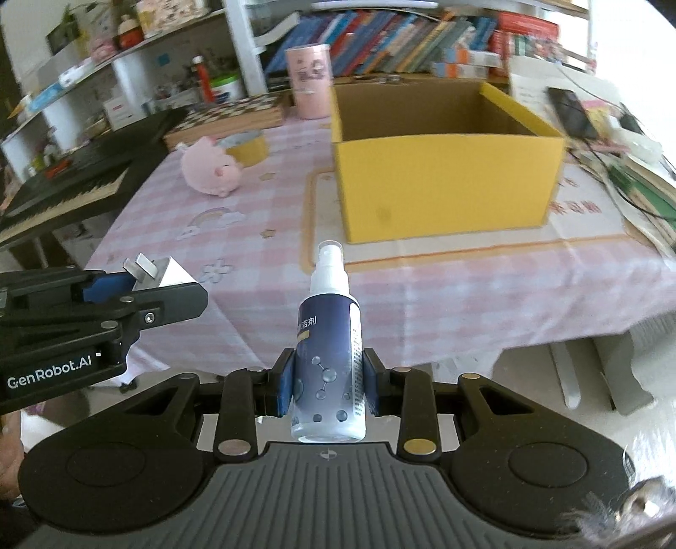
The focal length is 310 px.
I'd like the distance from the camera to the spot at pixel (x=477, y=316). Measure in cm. About 32.0 centimeters from the camera.
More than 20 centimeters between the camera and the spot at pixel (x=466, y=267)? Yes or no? yes
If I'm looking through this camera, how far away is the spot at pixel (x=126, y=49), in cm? 56.7 centimeters, roughly.
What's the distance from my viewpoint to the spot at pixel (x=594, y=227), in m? Its depth is about 0.291 meters.
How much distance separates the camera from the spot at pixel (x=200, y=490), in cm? Maybe 4.3 centimeters.
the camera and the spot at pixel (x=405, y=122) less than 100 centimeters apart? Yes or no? yes
